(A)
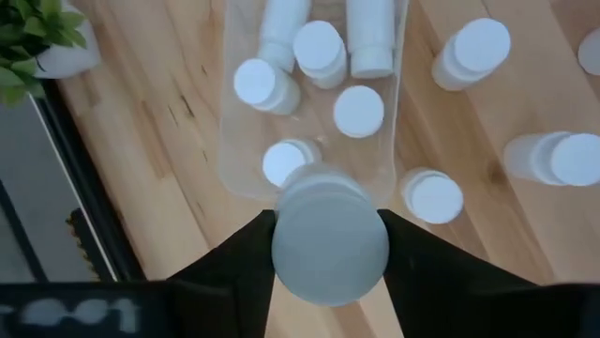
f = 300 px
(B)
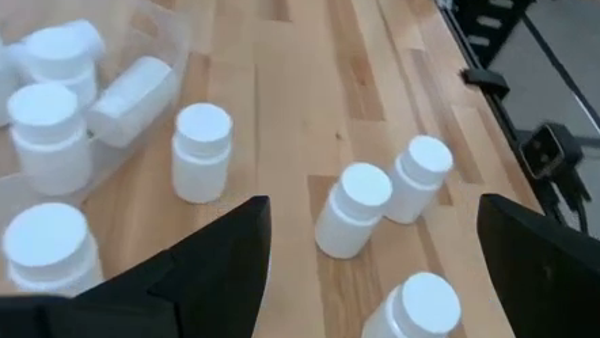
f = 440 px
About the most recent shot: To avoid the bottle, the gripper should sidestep left.
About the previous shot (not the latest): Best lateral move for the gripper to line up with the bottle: right.
